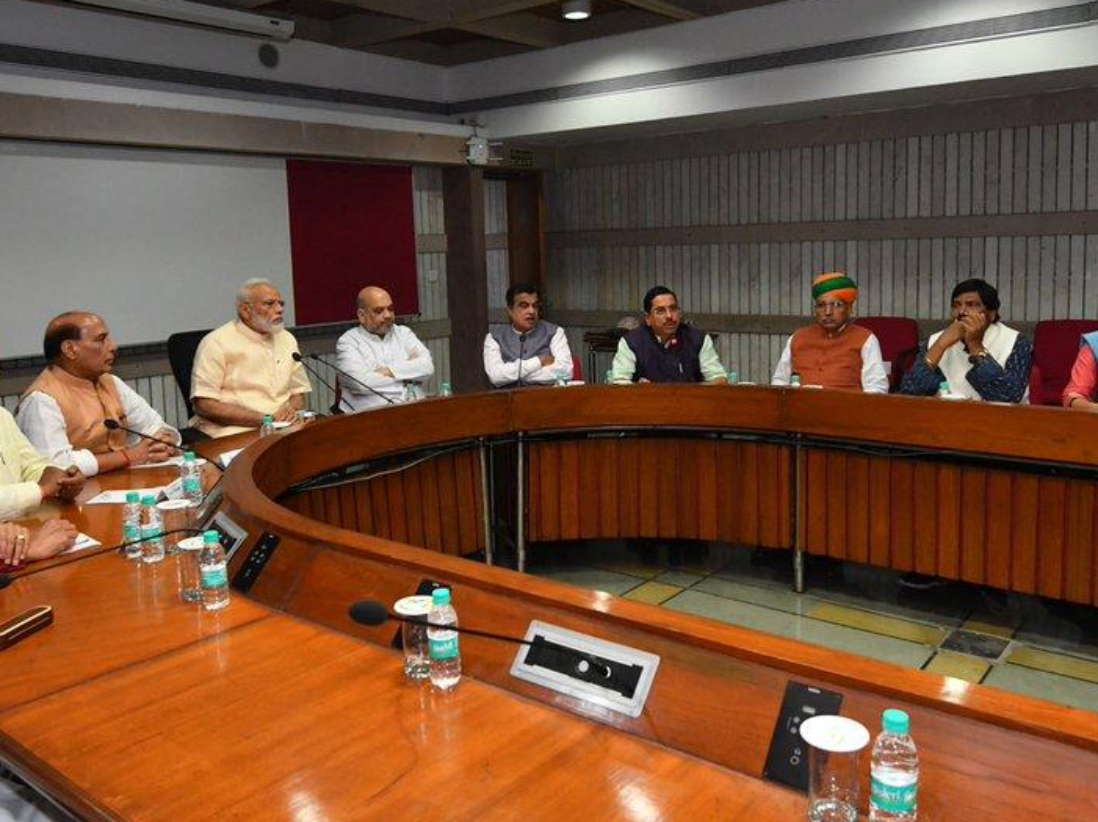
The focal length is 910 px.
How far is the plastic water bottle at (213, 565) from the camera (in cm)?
218.2
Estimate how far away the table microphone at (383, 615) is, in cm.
177.8
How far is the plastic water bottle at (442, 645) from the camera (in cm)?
171.7
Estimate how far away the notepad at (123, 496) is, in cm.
337.3
